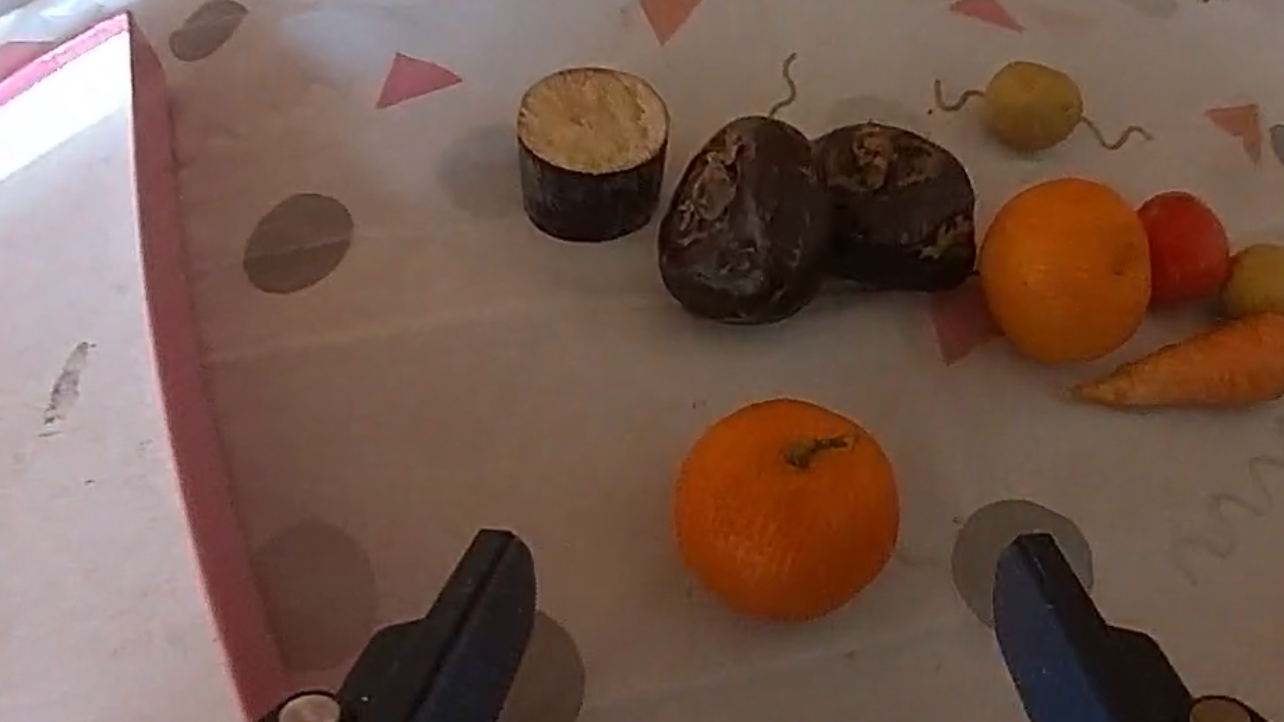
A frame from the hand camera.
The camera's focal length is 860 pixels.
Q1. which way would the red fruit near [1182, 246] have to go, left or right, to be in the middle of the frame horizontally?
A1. left

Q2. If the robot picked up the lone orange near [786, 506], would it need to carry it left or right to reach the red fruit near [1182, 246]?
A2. right

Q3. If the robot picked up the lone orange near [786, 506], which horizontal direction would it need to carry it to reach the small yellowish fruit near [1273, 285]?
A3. right

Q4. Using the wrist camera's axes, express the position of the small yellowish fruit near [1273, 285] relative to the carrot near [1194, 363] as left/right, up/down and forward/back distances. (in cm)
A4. right 2.9 centimeters; up 1.9 centimeters; forward 0.8 centimeters

